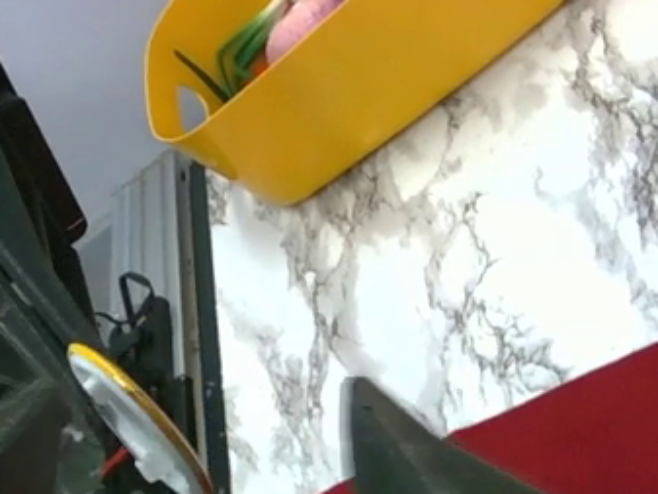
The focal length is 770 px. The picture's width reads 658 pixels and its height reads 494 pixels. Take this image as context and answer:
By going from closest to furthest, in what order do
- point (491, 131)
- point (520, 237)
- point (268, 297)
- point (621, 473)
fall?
point (621, 473), point (520, 237), point (491, 131), point (268, 297)

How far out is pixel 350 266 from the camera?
0.527m

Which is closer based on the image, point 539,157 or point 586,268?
point 586,268

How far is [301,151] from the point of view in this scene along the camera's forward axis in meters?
0.538

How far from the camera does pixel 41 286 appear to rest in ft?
0.556

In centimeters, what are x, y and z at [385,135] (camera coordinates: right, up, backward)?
(3.8, 7.7, -55.0)

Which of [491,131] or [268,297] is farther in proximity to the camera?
[268,297]

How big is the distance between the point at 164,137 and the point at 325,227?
0.132m

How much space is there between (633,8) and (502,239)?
16.1 centimetres

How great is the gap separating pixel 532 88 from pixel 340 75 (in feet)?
0.395

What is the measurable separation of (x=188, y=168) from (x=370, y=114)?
26.7 centimetres

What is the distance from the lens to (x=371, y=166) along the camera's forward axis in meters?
0.567

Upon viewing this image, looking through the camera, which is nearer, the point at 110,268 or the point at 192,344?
the point at 192,344

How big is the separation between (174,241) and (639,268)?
0.412 meters

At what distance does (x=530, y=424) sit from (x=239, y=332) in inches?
9.66

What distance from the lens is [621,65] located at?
471 mm

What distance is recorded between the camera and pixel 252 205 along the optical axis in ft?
2.096

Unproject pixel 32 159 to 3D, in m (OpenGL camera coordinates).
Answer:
(-0.085, 0.025, -0.212)

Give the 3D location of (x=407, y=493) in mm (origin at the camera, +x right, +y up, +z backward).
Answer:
(9, -29, -90)

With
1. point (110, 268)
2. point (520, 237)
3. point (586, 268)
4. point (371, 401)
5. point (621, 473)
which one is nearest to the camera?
point (371, 401)

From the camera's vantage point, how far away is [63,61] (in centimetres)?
68.7

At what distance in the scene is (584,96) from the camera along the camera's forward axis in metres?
0.476

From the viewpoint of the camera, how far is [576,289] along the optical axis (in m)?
0.413
